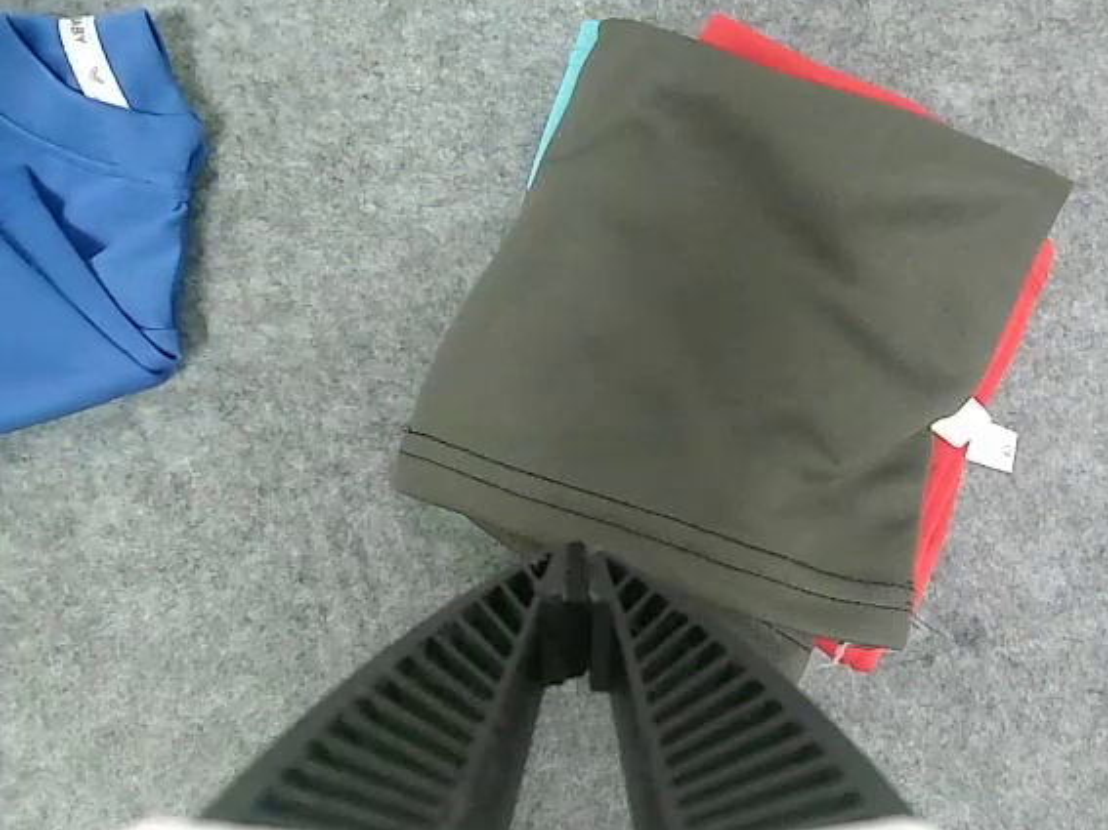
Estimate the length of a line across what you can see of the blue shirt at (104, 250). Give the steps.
True size ≈ 12.8 cm
Edge pixels: (104, 16), (104, 401)
Apparent size = 401 − 16 = 385 px
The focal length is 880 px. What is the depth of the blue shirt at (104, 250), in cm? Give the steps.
Depth = focal length × true size / apparent size = 880 × 12.8 / 385 = 29.3 cm
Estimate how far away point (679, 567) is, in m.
0.246
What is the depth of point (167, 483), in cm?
28.7
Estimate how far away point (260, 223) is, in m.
0.304
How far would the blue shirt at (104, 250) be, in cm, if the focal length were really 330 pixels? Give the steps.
Depth = focal length × true size / apparent size = 330 × 12.8 / 385 = 11.0 cm
